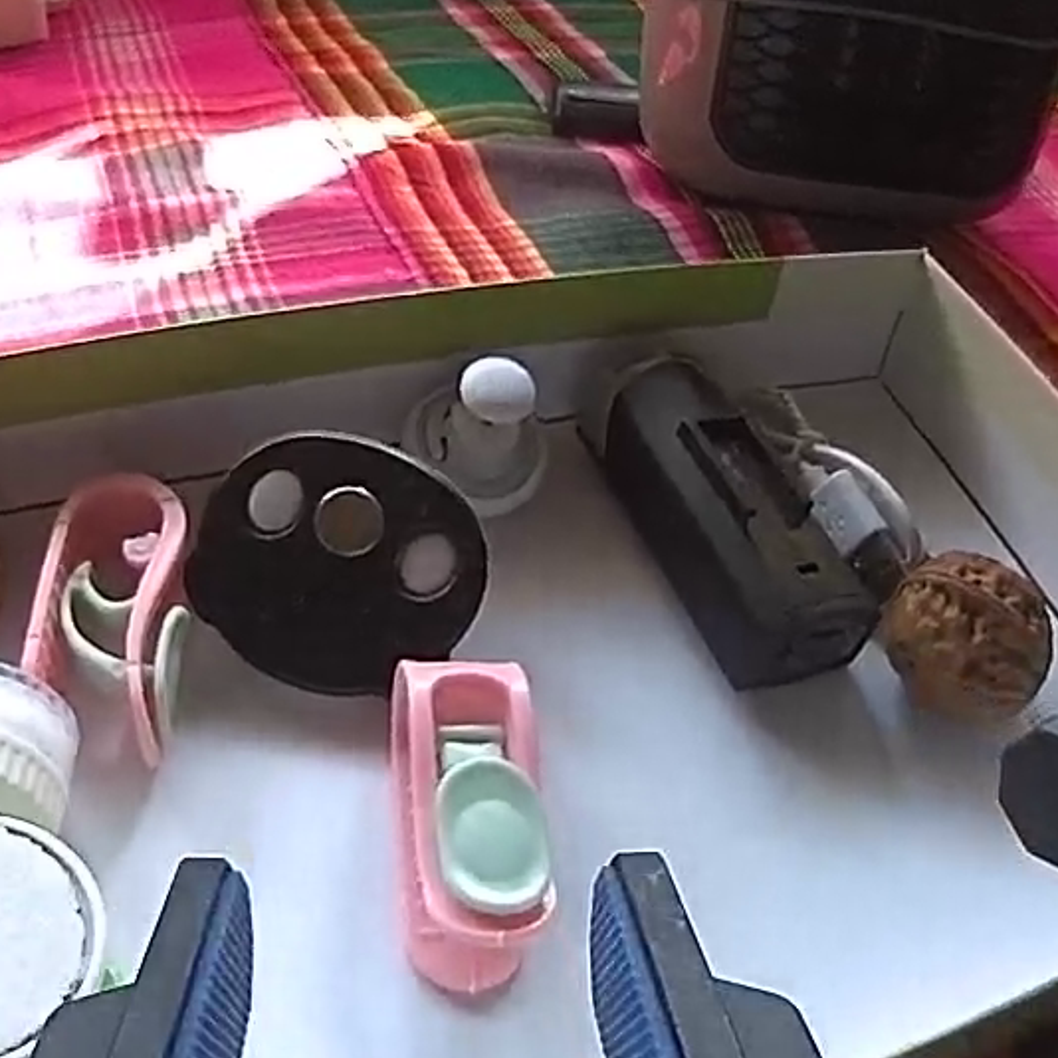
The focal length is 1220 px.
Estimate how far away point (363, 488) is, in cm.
18.7
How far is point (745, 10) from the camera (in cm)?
26.2
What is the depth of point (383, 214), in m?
0.29
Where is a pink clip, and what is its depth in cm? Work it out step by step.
Position in the image: (466, 722)
Edges: (459, 662), (486, 992)
Span in pixels = √((486 − 459)² + (992 − 662)²) = 331 px
Real span ≈ 4.7 cm
Distance from the camera = focal length × real span / span in pixels = 1220 × 4.7 / 331 = 17.3 cm
